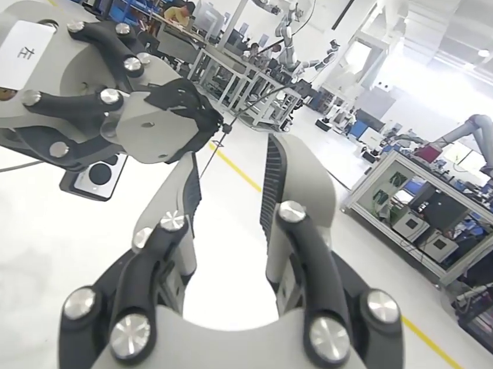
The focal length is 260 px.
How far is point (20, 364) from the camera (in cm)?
23.6
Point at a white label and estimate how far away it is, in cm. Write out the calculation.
Pixel: (14, 53)
Opposite edges: (1, 45), (36, 65)
Apparent size = √((36 - 1)² + (65 - 45)²) = 40 px
Actual size ≈ 1.9 cm
Distance = focal length × actual size / apparent size = 260 × 1.9 / 40 = 12.3 cm
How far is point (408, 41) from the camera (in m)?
5.740
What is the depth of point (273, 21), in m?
4.652
